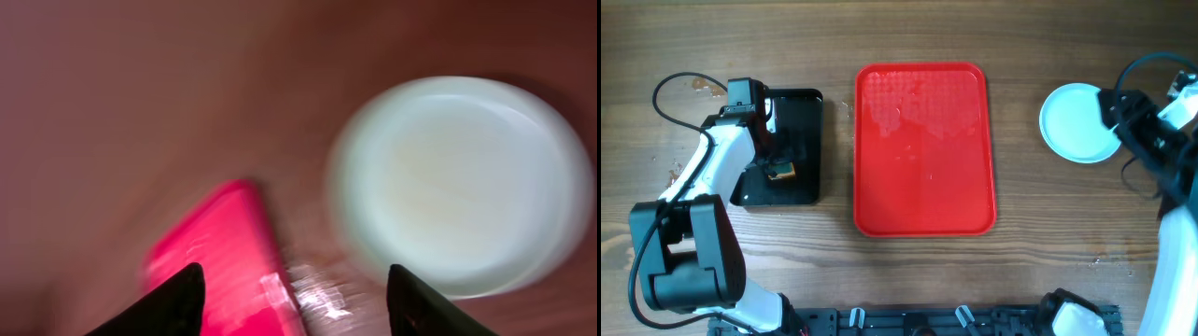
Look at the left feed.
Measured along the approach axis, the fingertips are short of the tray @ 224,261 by 0.264 m.
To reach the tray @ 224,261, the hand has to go left.
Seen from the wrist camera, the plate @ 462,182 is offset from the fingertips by 0.145 m to the right.
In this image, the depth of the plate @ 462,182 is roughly 0.263 m.
